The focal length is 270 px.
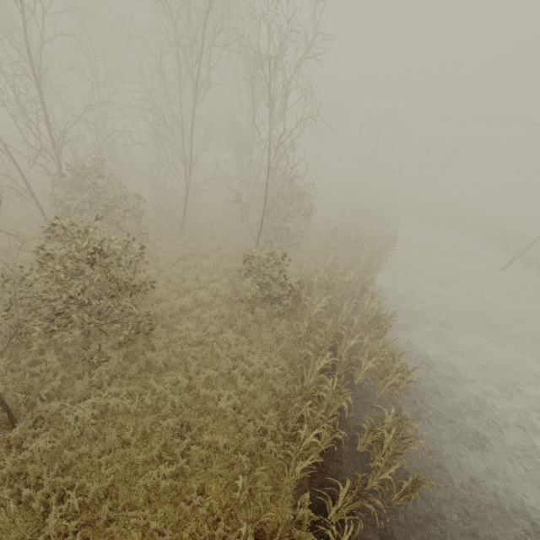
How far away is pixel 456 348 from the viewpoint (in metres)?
12.2

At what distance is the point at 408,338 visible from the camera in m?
12.0

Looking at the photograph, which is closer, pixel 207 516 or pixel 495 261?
pixel 207 516

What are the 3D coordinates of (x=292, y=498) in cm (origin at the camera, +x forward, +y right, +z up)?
(601, 50, -508)

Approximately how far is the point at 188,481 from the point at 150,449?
1148 mm

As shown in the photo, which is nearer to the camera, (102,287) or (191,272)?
(102,287)

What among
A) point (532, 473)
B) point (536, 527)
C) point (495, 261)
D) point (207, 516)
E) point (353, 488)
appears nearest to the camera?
point (353, 488)

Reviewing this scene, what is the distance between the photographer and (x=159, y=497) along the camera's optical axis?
5.55 m

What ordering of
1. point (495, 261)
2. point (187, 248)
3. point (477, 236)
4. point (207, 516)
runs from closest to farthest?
point (207, 516) → point (187, 248) → point (495, 261) → point (477, 236)

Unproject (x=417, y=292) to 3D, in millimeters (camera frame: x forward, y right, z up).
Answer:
(16047, 8751, -1329)

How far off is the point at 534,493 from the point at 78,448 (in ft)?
38.5

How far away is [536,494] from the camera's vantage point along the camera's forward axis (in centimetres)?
732

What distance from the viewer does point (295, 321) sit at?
10.6m

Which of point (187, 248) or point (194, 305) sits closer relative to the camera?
point (194, 305)

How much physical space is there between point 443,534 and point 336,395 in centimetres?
362

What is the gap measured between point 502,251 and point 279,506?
31.4 metres

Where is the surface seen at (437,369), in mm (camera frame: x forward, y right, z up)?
(10719, 6649, -3936)

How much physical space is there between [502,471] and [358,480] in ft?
19.6

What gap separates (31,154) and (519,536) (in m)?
33.2

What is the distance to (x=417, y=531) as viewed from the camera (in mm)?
6004

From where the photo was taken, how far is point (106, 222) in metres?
11.6

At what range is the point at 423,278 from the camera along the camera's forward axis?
1795 centimetres
